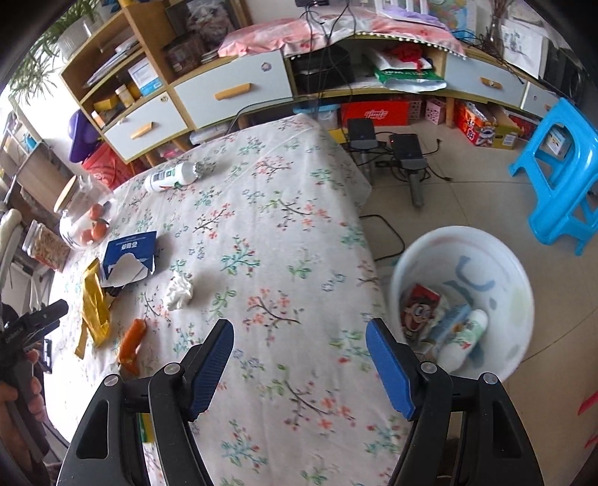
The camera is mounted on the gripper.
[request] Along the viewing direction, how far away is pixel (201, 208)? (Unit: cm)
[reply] ~29.8 cm.
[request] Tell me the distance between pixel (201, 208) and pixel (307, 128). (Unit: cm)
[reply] ~21.0 cm.
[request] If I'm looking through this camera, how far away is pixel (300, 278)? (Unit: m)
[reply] ~0.224 m.
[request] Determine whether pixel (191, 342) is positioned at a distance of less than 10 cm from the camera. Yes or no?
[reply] No.
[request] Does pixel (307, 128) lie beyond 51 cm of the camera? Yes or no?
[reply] No.
